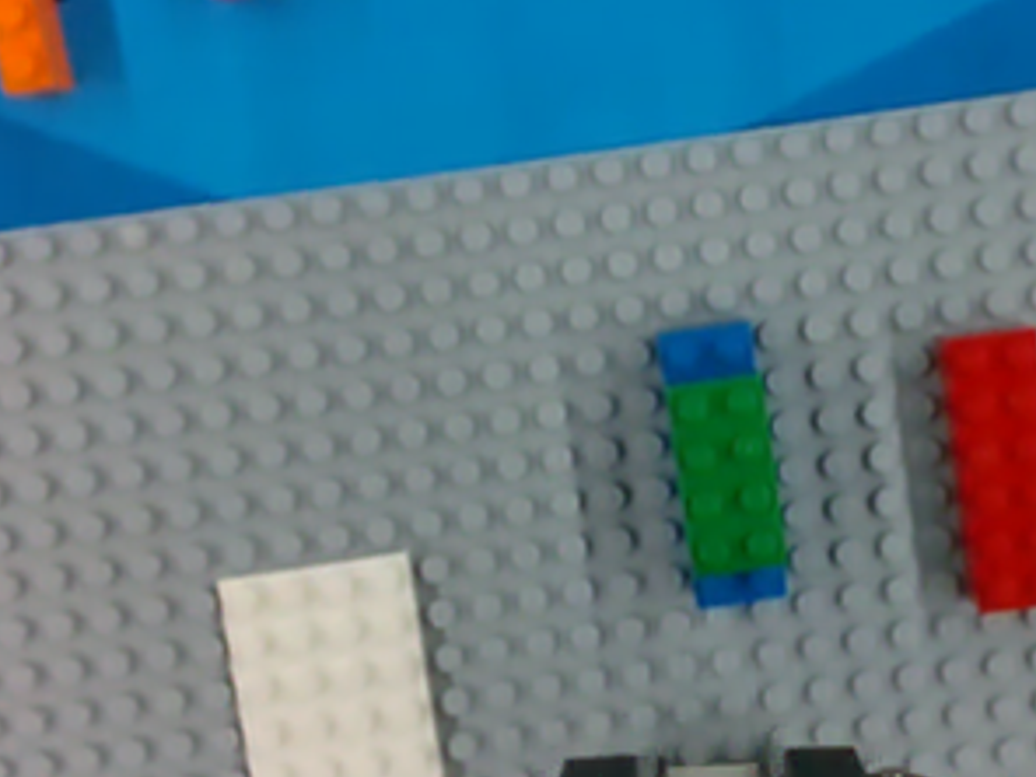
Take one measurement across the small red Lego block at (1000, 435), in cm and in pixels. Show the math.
Real size: about 4.8 cm
Edges: (987, 333), (1022, 607)
Apparent size = sqrt((1022 - 987)^2 + (607 - 333)^2) = 276 px
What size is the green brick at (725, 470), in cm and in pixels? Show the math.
Real size: about 3.1 cm
Edges: (714, 383), (739, 567)
Apparent size = sqrt((739 - 714)^2 + (567 - 383)^2) = 186 px
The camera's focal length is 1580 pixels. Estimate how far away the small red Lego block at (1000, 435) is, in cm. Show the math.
Depth = focal length * real size / apparent size = 1580 * 4.8 / 276 = 27.5 cm
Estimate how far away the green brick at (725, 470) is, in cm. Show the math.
Depth = focal length * real size / apparent size = 1580 * 3.1 / 186 = 26.3 cm
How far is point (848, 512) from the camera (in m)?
0.278
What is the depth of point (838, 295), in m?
0.276
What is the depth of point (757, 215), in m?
0.274
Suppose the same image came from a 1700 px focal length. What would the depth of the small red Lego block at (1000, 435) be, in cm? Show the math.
Depth = focal length * real size / apparent size = 1700 * 4.8 / 276 = 29.6 cm
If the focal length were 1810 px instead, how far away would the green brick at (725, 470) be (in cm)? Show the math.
Depth = focal length * real size / apparent size = 1810 * 3.1 / 186 = 30.2 cm
